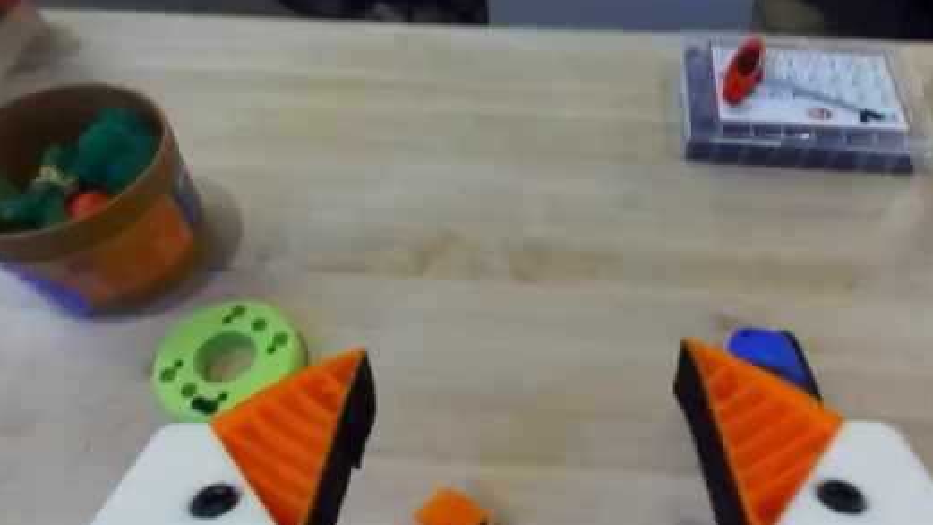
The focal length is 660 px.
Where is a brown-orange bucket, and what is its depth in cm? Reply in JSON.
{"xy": [108, 260], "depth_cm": 40.8}
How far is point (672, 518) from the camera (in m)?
0.378
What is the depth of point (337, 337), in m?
0.443
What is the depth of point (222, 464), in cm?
12.5
